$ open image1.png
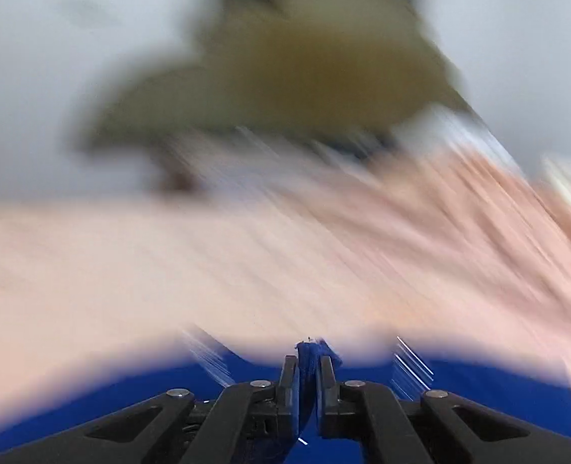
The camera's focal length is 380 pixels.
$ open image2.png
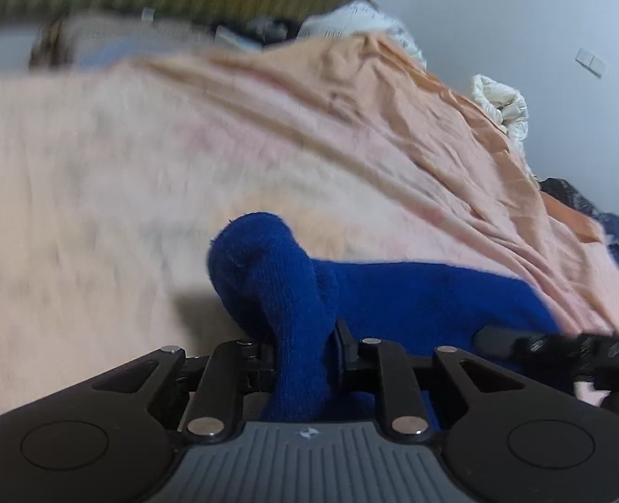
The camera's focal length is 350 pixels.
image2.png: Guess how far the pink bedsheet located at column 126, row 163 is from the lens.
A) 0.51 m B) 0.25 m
B)
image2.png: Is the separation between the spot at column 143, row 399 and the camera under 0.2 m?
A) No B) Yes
B)
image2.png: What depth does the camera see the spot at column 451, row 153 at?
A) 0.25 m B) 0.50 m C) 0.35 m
B)
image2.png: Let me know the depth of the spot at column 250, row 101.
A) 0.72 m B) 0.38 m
B)
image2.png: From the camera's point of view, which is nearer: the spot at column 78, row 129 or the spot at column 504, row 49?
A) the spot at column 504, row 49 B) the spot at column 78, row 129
B)
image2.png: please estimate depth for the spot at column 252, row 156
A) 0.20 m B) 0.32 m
B)
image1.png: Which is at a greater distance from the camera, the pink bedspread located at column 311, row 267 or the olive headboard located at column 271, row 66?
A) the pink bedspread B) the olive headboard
B)
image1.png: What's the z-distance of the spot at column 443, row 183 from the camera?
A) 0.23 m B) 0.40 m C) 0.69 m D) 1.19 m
C)
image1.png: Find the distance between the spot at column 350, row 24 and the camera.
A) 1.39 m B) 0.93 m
A)
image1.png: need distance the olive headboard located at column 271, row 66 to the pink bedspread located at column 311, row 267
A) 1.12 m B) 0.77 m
A)
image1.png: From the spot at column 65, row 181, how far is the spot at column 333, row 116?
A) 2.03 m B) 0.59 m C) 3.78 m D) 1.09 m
D)
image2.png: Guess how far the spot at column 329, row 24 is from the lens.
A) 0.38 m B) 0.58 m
B)
